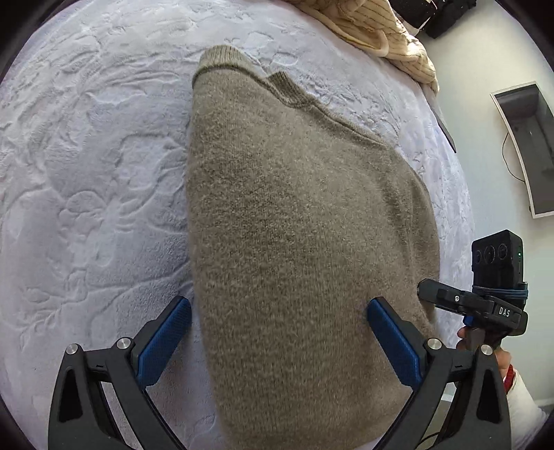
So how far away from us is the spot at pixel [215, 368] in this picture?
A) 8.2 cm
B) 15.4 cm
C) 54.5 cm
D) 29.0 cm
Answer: A) 8.2 cm
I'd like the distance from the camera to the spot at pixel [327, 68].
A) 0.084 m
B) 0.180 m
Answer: B) 0.180 m
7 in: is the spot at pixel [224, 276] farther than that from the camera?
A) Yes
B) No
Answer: B) No
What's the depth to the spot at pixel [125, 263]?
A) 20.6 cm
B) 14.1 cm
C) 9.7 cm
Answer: C) 9.7 cm
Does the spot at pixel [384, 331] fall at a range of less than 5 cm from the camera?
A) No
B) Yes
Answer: A) No
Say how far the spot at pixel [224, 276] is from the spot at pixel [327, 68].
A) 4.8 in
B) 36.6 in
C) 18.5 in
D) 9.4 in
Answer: D) 9.4 in
